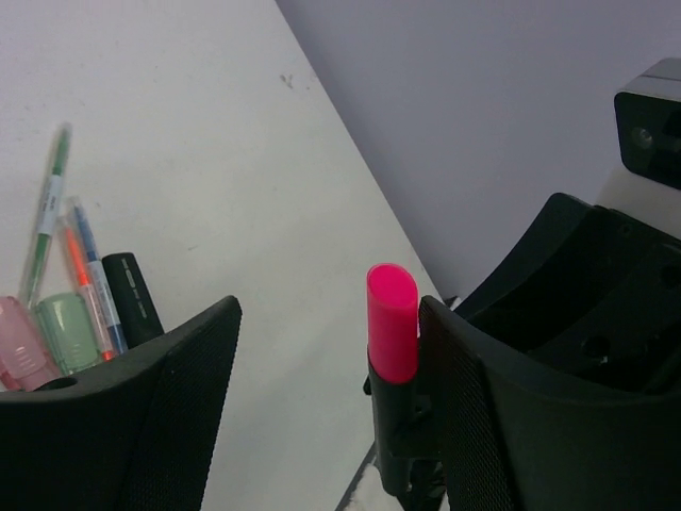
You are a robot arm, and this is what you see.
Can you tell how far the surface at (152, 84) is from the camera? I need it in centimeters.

About 40.5 centimeters from the camera.

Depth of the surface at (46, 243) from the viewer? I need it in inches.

Depth: 10.9 inches.

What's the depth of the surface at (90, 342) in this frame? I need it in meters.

Roughly 0.268 meters.

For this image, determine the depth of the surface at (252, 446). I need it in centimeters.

The surface at (252, 446) sits about 33.9 centimeters away.

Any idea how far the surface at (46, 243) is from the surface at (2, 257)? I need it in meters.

I get 0.026 meters.

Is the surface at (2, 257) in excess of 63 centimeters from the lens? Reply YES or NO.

NO

